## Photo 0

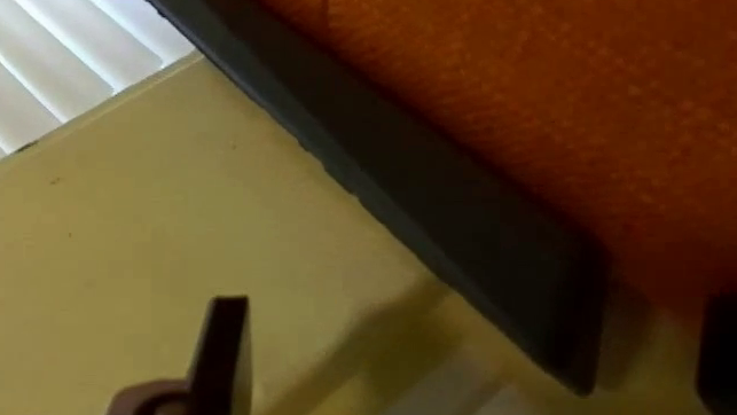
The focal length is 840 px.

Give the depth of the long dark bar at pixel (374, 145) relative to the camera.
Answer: 7.7 in
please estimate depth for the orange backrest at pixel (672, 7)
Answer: 5.9 in
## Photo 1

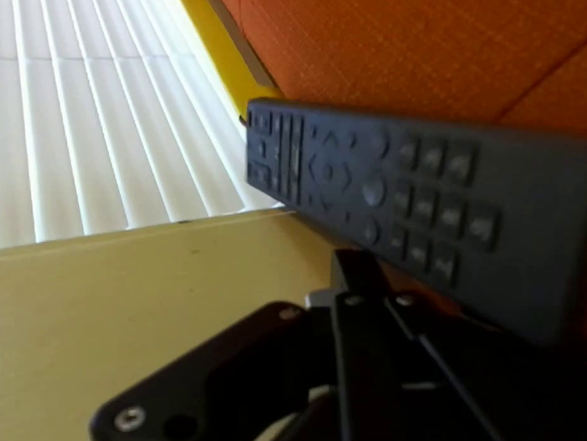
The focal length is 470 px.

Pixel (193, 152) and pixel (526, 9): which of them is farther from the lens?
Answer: pixel (193, 152)
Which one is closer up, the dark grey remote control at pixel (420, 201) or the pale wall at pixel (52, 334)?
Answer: the dark grey remote control
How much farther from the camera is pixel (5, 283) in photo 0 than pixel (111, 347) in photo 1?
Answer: 2.0 in
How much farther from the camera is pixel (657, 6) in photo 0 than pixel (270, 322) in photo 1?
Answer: 1.4 in
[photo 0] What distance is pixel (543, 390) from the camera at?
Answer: 8.2 in
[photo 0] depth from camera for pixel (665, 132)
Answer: 6.1 in
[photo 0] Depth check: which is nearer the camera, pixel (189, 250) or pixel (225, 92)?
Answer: pixel (189, 250)
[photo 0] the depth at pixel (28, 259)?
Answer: 8.8 in
